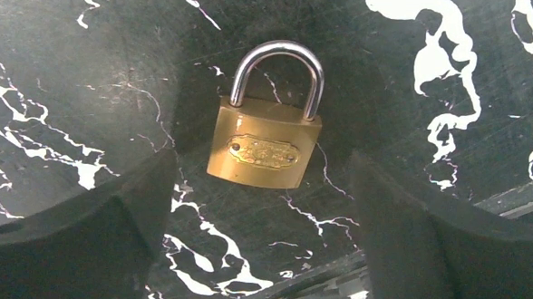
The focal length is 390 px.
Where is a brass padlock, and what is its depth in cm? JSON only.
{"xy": [266, 130], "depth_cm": 13.9}
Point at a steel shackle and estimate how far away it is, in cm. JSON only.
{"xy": [280, 46], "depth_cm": 13.1}
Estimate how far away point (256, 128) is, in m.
0.139
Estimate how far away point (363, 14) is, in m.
0.128
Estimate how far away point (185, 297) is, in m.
0.209
